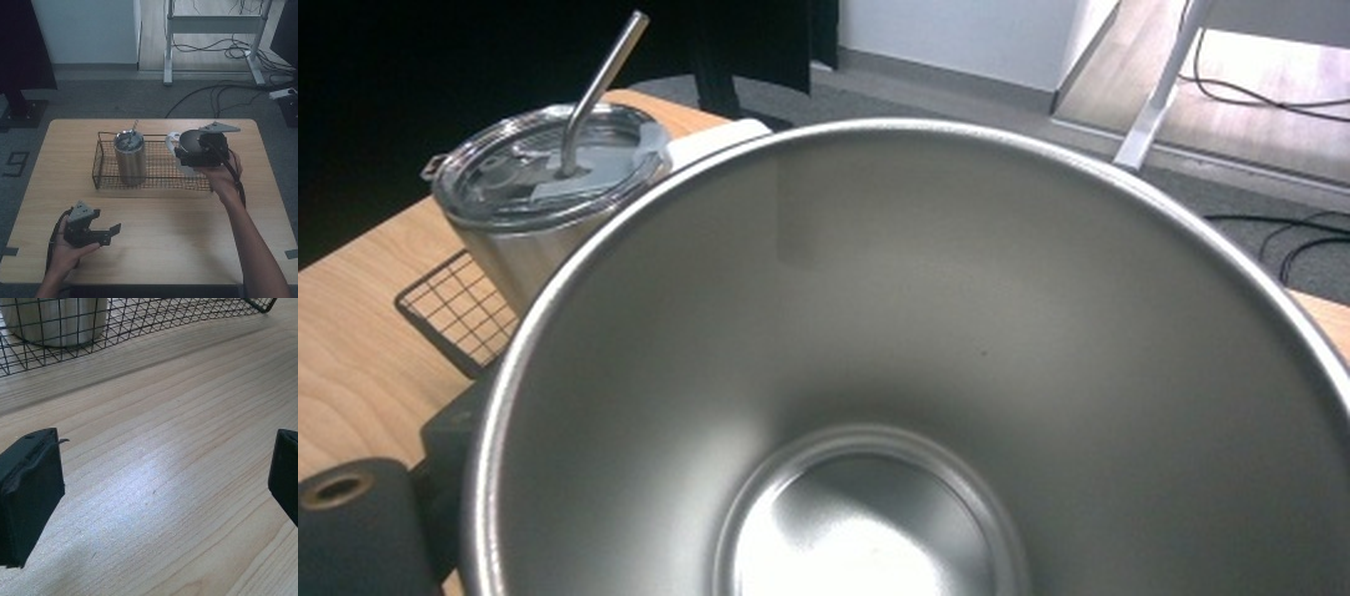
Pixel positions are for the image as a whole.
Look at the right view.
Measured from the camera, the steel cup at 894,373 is 4.5 inches away.
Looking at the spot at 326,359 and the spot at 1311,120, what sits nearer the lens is the spot at 326,359.
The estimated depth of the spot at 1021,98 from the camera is 66.5 inches.
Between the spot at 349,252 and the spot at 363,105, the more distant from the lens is the spot at 363,105.
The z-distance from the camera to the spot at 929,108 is 69.5 inches.
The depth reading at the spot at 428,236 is 17.8 inches.
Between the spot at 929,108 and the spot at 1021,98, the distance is 11.2 inches.
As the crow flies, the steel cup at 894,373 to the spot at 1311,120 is 81.0 inches.
